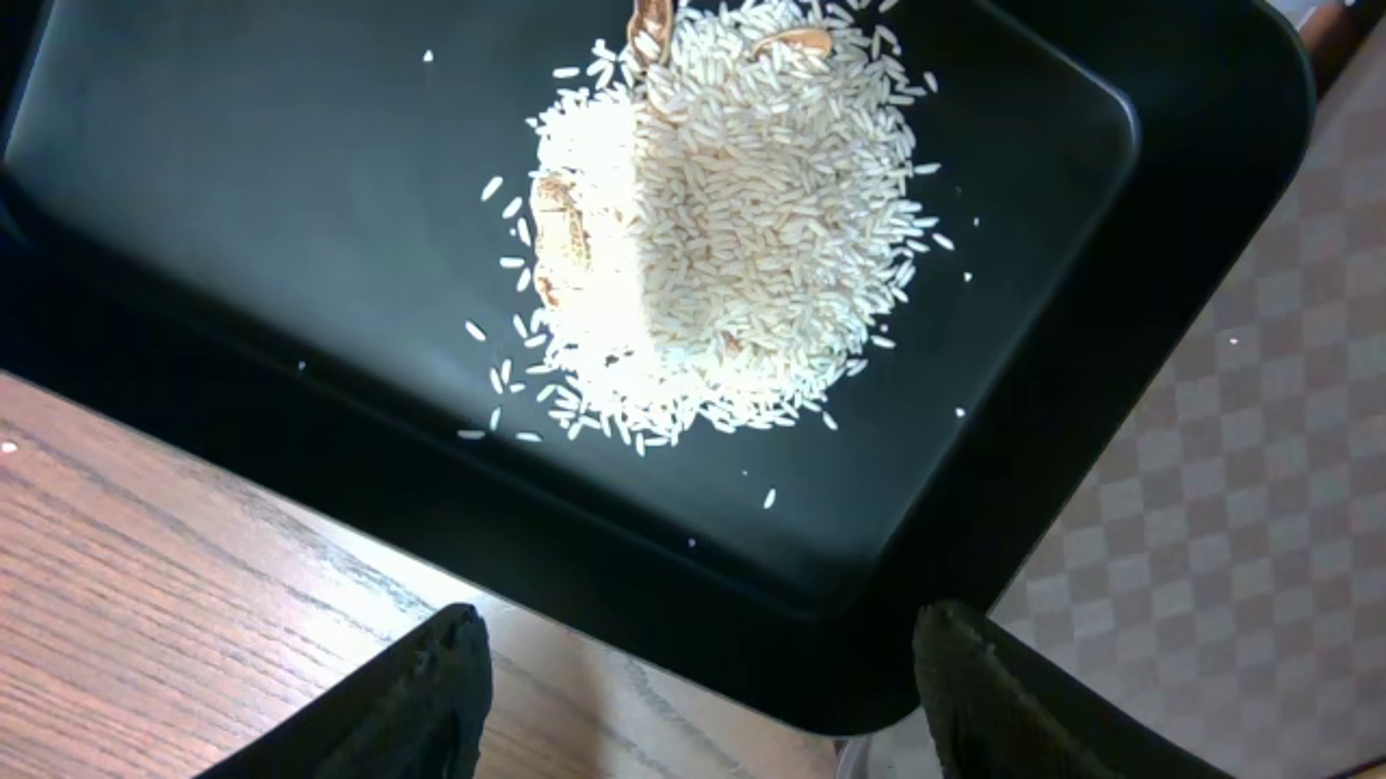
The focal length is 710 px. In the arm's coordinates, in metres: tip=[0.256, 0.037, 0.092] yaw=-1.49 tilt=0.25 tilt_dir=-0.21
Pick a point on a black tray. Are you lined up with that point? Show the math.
Black tray: pixel (256, 241)
Going straight down, the gripper lands at: (668, 436)
Error right in the image ≈ -0.104 m
Error up in the image ≈ 0.052 m
Image right, in the arm's axes = (cos(yaw), sin(yaw)) = (cos(-1.49), sin(-1.49)) = (0.081, -0.997)
Image up, in the arm's axes = (-sin(yaw), cos(yaw)) = (0.997, 0.081)
Move = error right * image right + error up * image up = -0.104 * (0.081, -0.997) + 0.052 * (0.997, 0.081) = (0.043, 0.108) m
Target = tip + move = (0.256, 0.037) + (0.043, 0.108) = (0.299, 0.145) m
Length of the move = sqrt(0.043^2 + 0.108^2) = 0.116 m
Lined up (within 0.02 m)? 0.116 >= 0.02, so no
